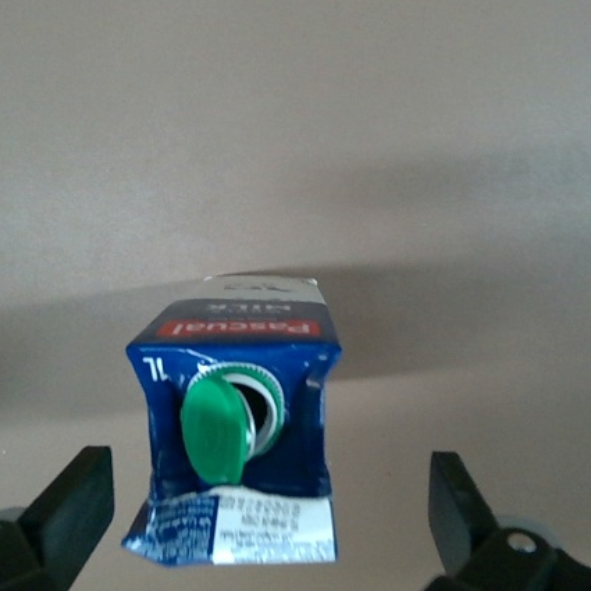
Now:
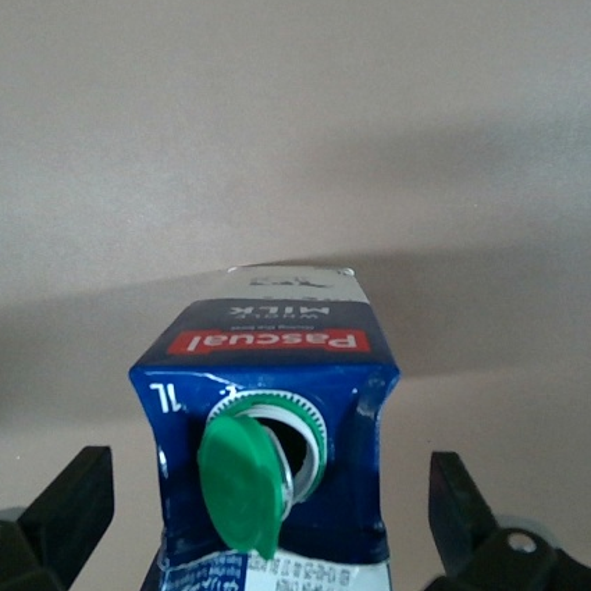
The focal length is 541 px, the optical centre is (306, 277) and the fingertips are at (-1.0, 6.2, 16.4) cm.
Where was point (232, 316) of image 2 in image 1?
[209, 311]
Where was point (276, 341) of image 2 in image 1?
[244, 327]
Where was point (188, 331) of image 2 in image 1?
[172, 320]
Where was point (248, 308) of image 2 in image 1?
[222, 305]
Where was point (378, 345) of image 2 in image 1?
[327, 331]
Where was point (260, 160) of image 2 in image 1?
[235, 181]
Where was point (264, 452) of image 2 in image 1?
[233, 402]
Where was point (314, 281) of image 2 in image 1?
[280, 287]
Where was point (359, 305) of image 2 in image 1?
[317, 305]
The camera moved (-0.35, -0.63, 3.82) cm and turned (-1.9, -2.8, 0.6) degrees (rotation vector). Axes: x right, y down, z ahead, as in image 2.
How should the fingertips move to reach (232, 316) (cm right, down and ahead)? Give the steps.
In image 1: (209, 311)
Lens distortion: small
With the camera's turn undone = (209, 311) rotated by (1.9, 2.8, -0.6) degrees = (236, 294)
Shift in y = 294 − 316 = -22 px
Pixels from centre = 294 − 277 = 17 px
Depth = (focal length × move down − pixels from centre × move ahead) ÷ shift = (541 × (-0.63) − 17 × 3.82) ÷ (-22) = (-340.83 − 64.94) ÷ (-22) = -405.77 ÷ (-22) = 18.4 cm
Right of the camera = (x − centre x) × depth ÷ focal length = (232 − 306) × 18.4 ÷ 541 = -2.5 cm
Down from the camera = (y − centre y) × depth ÷ focal length = (316 − 277) × 18.4 ÷ 541 = 1.3 cm
Offset = (right, down, depth) − fingertips = (-2.5, 1.3, 18.4) − (-1.0, 6.2, 16.4) = (-1.5, -4.9, 2.0) cm
If I closed now, would that point be between the fingertips? no
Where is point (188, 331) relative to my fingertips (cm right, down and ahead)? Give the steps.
In image 1: (172, 320)
Lens distortion: small
With the camera's turn undone = (172, 320) rotated by (1.9, 2.8, -0.6) degrees = (200, 303)
Shift in y = 303 − 331 = -28 px
Pixels from centre = 303 − 277 = 26 px
Depth = (focal length × move down − pixels from centre × move ahead) ÷ shift = (541 × (-0.63) − 26 × 3.82) ÷ (-28) = (-340.83 − 99.32) ÷ (-28) = -440.15 ÷ (-28) = 15.7 cm
Right of the camera = (x − centre x) × depth ÷ focal length = (188 − 306) × 15.7 ÷ 541 = -3.4 cm
Down from the camera = (y − centre y) × depth ÷ focal length = (331 − 277) × 15.7 ÷ 541 = 1.6 cm
Offset = (right, down, depth) − fingertips = (-3.4, 1.6, 15.7) − (-1.0, 6.2, 16.4) = (-2.4, -4.6, -0.7) cm
If I closed now, would that point be between the fingertips? no
